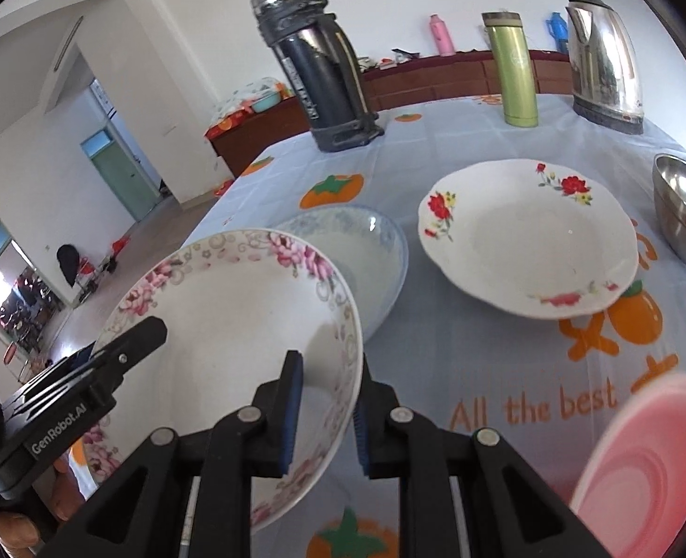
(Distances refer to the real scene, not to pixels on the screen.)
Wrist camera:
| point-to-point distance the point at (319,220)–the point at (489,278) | 6.3 inches. |
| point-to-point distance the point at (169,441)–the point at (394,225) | 7.6 inches. |
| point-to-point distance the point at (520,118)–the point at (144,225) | 222.9 inches. |
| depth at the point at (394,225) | 8.3 inches. |
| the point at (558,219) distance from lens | 7.6 inches. |
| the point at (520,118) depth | 12.8 inches. |
